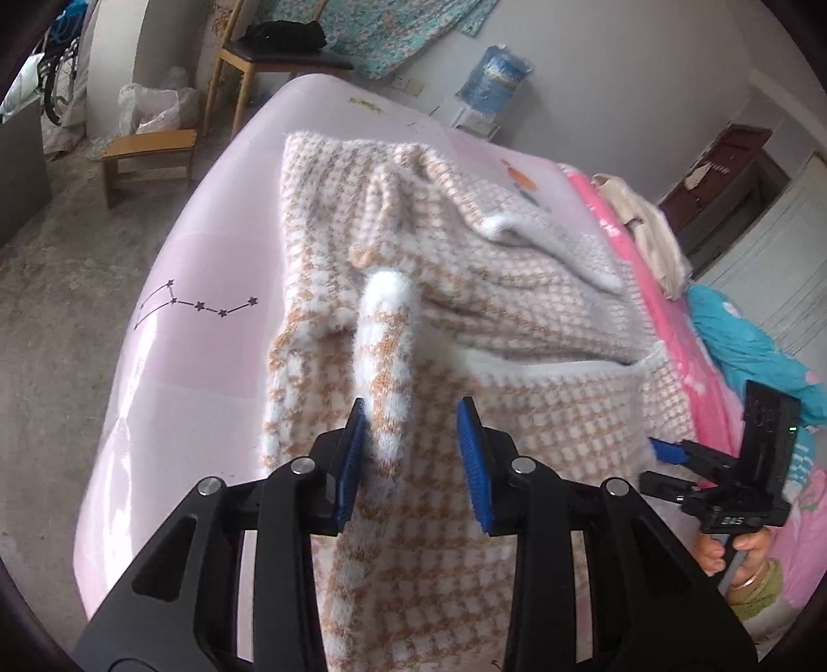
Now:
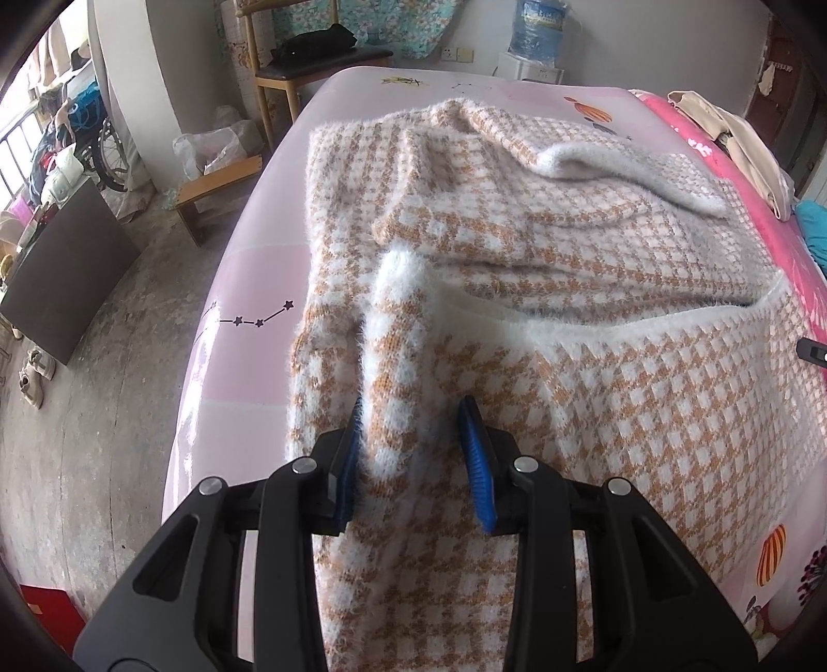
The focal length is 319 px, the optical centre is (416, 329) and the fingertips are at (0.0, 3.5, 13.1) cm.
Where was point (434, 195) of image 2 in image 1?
[402, 234]
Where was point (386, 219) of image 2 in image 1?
[368, 247]
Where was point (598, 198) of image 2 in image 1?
[522, 264]
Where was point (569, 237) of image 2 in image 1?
[499, 292]
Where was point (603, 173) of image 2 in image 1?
[529, 244]
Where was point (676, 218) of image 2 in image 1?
[580, 290]
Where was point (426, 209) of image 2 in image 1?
[401, 247]
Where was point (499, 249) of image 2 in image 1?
[450, 293]
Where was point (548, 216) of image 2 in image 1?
[485, 273]
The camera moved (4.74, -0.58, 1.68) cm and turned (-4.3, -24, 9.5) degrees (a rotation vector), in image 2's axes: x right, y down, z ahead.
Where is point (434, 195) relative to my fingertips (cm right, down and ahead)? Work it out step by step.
Match in image 1: (402, 234)
Lens distortion: small
Without the rotation = (402, 234) rotated by (4.3, 24, -9.5) degrees = (523, 192)
Parallax in x = 523 − 434 = 89 px
Pixels from centre = 523 − 416 = 107 px
Depth = (focal length × move right − pixels from centre × move ahead) ÷ parallax = (319 × 4.74 − 107 × 1.68) ÷ 89 = (1512.06 − 179.76) ÷ 89 = 1332.3 ÷ 89 = 15.0 cm
Right of the camera ≈ 0.9 cm
Down from the camera ≈ -6.7 cm
From the fingertips = (right, down, depth) − fingertips = (0.9, -6.7, 15.0) − (0.0, 3.5, 13.1) = (0.9, -10.2, 1.9) cm
Would closing now pinch that exact spot? no
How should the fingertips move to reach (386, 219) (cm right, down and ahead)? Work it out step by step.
Match in image 1: (368, 247)
Lens distortion: small
Without the rotation = (368, 247) rotated by (4.3, 24, -9.5) degrees = (488, 217)
Parallax in x = 488 − 386 = 102 px
Pixels from centre = 488 − 416 = 72 px
Depth = (focal length × move right − pixels from centre × move ahead) ÷ parallax = (319 × 4.74 − 72 × 1.68) ÷ 102 = (1512.06 − 120.96) ÷ 102 = 1391.1 ÷ 102 = 13.6 cm
Right of the camera ≈ -1.3 cm
Down from the camera ≈ -4.9 cm
From the fingertips = (right, down, depth) − fingertips = (-1.3, -4.9, 13.6) − (0.0, 3.5, 13.1) = (-1.3, -8.4, 0.5) cm
Would closing now pinch that exact spot? no
